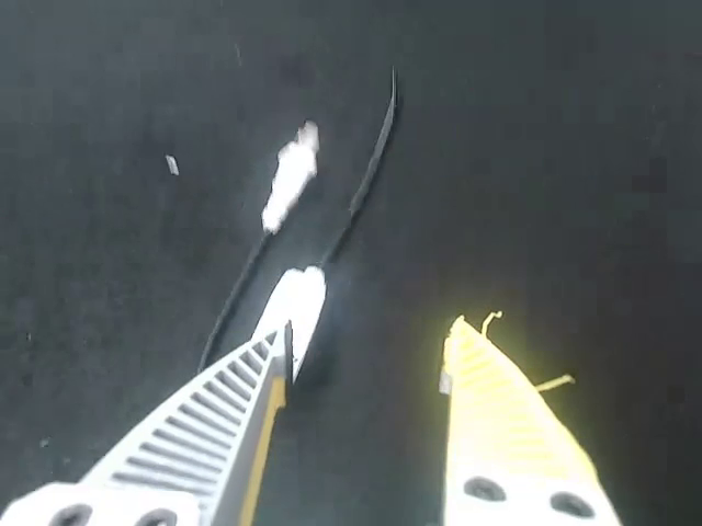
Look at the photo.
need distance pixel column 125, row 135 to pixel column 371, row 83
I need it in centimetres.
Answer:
around 13.4 centimetres
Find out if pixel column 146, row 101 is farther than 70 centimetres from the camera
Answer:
no
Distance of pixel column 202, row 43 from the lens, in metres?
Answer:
around 0.290 metres
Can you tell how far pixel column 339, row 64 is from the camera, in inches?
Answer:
around 10.9 inches
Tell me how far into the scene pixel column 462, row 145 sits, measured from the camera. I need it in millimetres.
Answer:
around 258 millimetres
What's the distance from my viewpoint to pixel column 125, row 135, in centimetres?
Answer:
around 26.6 centimetres
